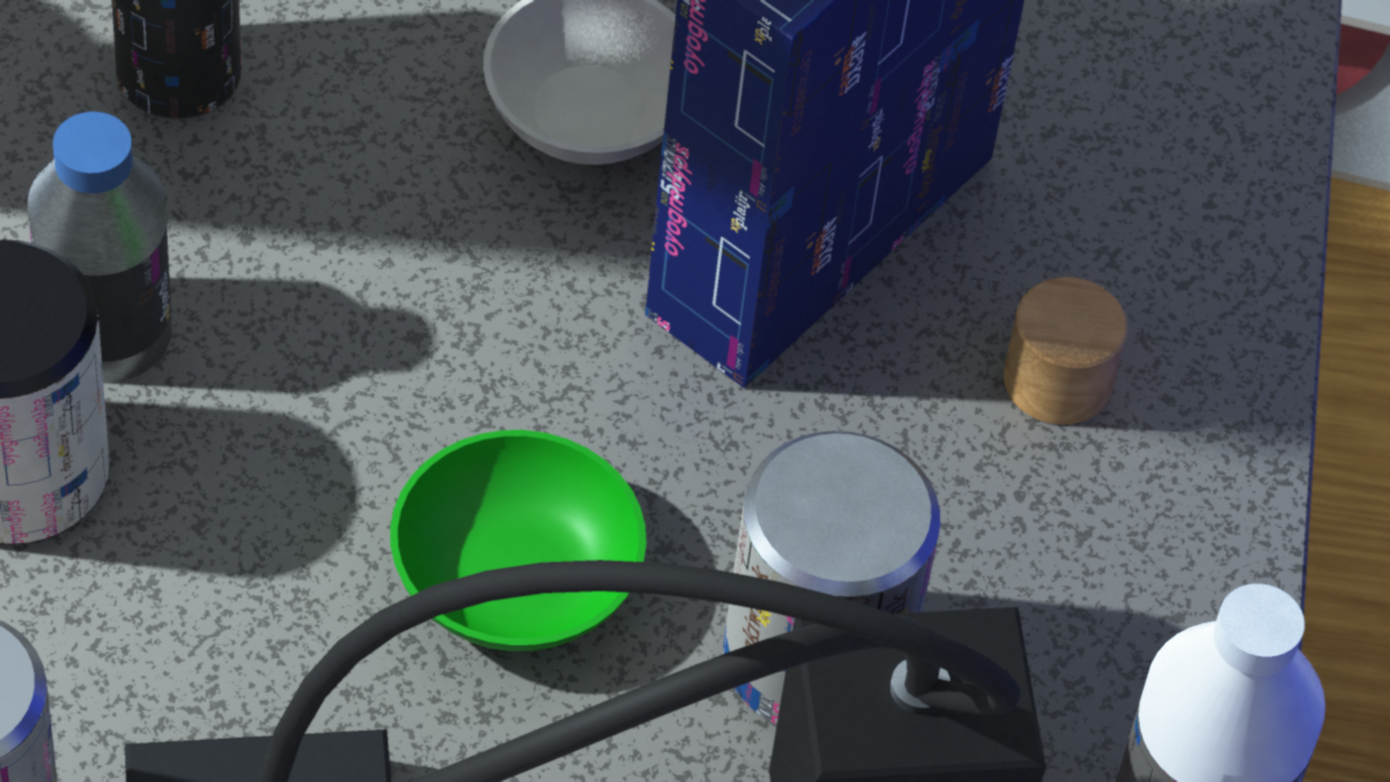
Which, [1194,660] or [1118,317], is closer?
[1194,660]

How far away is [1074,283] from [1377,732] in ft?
3.30

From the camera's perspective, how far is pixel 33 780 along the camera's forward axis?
154.0 centimetres

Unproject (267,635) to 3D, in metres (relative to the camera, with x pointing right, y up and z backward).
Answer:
(-0.167, -0.096, -1.681)

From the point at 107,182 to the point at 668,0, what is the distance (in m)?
0.32

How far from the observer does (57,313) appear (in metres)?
1.63

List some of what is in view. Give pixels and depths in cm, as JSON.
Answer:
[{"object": "cylinder", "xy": [1064, 350], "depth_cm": 173.3}, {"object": "bowl", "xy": [583, 75], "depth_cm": 184.7}]

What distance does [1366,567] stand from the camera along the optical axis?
9.044 feet

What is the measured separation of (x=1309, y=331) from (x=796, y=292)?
22.4 cm

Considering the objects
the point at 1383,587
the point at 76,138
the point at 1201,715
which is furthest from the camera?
the point at 1383,587

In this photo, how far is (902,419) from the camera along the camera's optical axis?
5.777 feet

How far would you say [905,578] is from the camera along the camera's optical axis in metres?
1.59

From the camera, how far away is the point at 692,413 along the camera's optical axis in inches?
69.11

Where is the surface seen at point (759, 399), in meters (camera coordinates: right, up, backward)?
(0.026, -0.003, -1.762)

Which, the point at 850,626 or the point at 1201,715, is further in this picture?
the point at 1201,715

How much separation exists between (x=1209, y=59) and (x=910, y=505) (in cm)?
36.5

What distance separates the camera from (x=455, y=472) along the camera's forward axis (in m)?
1.71

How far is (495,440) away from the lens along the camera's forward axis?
5.602 feet
